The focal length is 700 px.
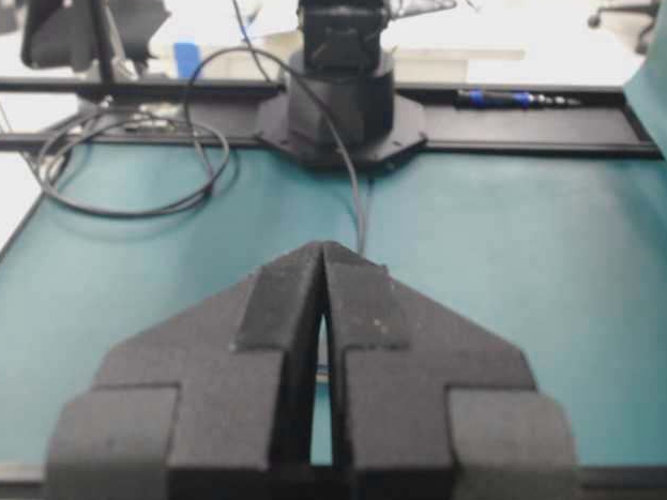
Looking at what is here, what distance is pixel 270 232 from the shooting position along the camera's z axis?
0.754 metres

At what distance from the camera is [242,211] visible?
795 mm

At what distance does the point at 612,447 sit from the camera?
0.496 meters

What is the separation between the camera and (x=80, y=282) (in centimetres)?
66.6

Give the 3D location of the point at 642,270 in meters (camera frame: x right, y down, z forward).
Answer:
(0.310, 0.020, 0.699)

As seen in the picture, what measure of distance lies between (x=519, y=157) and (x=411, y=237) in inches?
10.57

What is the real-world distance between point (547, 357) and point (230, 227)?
0.361 metres

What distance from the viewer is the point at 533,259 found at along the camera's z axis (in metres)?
0.712

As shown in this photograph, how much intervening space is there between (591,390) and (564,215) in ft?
0.975

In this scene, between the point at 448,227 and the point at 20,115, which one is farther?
the point at 20,115

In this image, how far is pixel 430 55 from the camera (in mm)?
1425

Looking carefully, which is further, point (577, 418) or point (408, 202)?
point (408, 202)

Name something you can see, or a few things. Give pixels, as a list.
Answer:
- cable coil (130,164)

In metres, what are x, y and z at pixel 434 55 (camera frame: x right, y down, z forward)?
(0.205, -0.397, 1.425)

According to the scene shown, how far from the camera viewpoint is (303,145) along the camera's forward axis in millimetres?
874

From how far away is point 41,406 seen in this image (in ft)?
1.713

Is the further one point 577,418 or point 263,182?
point 263,182

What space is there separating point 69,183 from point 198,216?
0.619 feet
